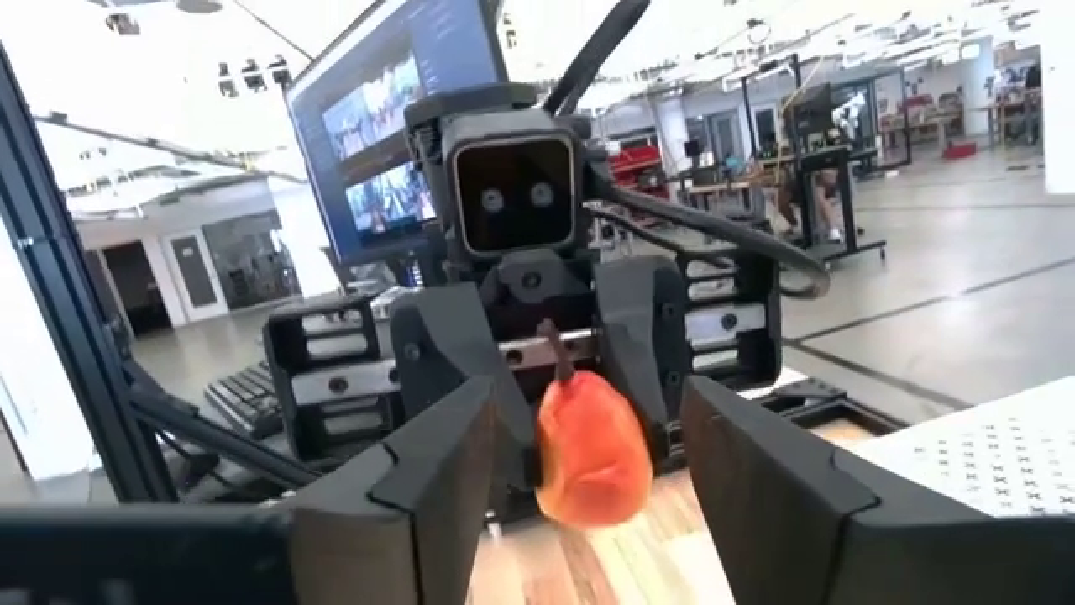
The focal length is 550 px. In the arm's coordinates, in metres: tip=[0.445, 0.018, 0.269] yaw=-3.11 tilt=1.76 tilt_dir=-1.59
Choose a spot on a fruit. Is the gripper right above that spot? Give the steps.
Fruit: pixel (587, 446)
Spot straight below the gripper: (601, 439)
Offset right in the image: about -0.003 m
Offset up in the image: about 0.000 m
Image right, in the arm's axes = (cos(yaw), sin(yaw)) = (cos(-3.11), sin(-3.11)) = (-1.000, -0.032)
Image up, in the arm's axes = (-sin(yaw), cos(yaw)) = (0.032, -1.000)
Move = offset right * image right + offset up * image up = -0.003 * (-1.000, -0.032) + 0.000 * (0.032, -1.000) = (0.003, 0.000) m
New position = tip + move = (0.445, 0.018) + (0.003, 0.000) = (0.448, 0.018) m
Length of the move = sqrt(0.003^2 + 0.000^2) = 0.003 m
Lined up (within 0.02 m)? 0.003 < 0.02, so yes
